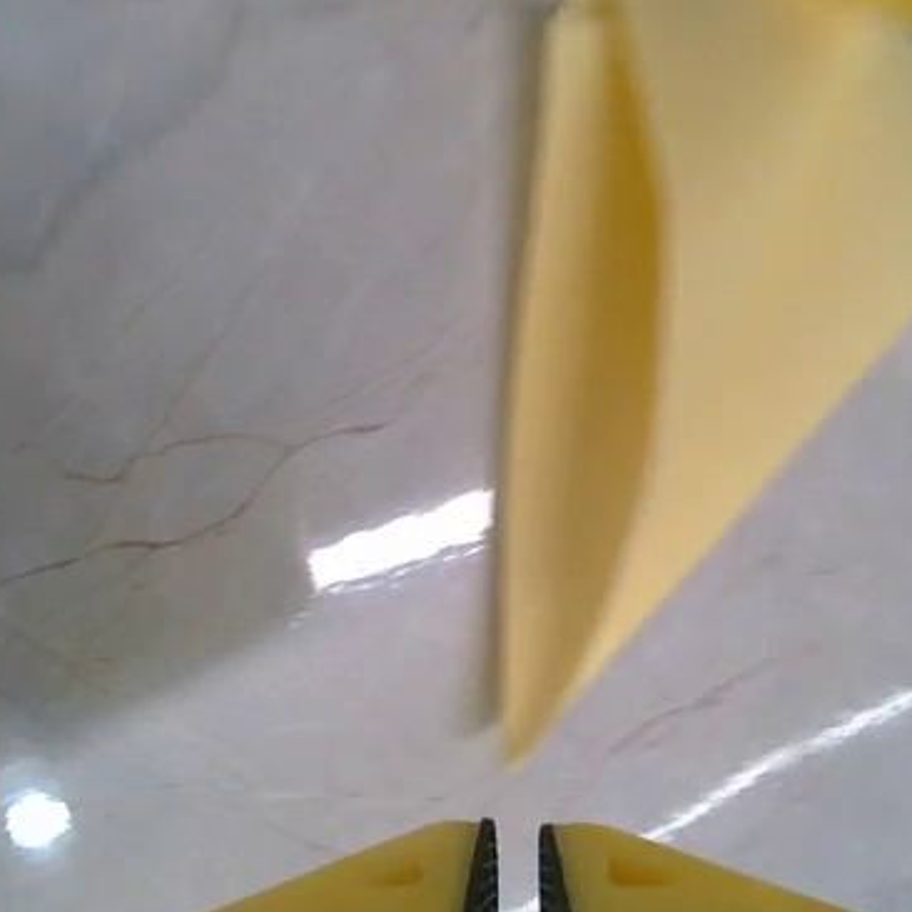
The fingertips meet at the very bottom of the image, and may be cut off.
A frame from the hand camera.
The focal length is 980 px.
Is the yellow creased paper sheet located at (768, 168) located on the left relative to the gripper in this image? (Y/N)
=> N.
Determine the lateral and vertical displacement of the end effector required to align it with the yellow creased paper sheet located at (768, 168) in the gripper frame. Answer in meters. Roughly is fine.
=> 0.04 right, then 0.05 up
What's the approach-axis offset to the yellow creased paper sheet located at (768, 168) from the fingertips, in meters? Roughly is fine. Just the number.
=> 0.08
